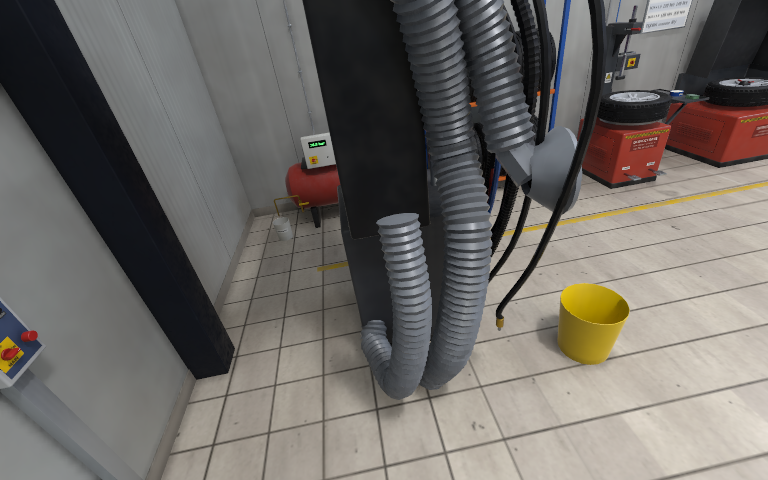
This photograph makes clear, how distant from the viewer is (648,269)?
2.65m

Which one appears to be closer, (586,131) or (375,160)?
(586,131)

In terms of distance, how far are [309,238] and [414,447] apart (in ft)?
7.83

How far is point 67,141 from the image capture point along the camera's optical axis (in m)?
1.47

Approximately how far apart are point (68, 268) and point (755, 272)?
4124 millimetres

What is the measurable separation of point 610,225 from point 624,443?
83.00 inches

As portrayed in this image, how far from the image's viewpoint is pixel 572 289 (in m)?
2.11

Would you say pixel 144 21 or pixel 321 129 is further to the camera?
pixel 321 129

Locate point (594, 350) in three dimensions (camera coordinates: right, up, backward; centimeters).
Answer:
(118.1, -62.0, -195.6)

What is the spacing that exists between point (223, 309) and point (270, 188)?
1731 mm

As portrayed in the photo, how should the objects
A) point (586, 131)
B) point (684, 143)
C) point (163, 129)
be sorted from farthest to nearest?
1. point (684, 143)
2. point (163, 129)
3. point (586, 131)

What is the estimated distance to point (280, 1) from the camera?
127.35 inches

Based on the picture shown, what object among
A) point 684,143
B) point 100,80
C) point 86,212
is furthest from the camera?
point 684,143

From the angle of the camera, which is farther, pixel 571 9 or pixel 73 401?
pixel 571 9

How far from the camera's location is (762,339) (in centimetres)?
203.8

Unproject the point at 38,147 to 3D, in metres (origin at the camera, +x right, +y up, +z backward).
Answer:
(-1.438, 0.385, -1.450)

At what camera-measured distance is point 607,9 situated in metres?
3.69

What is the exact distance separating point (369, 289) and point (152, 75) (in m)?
2.19

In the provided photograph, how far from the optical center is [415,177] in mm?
1580

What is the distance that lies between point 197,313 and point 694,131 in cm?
538.1

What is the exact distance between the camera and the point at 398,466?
1.70 metres

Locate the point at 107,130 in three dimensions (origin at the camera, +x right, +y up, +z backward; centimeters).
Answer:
(-124.1, 49.1, -156.4)

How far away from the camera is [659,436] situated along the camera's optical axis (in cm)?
167.3
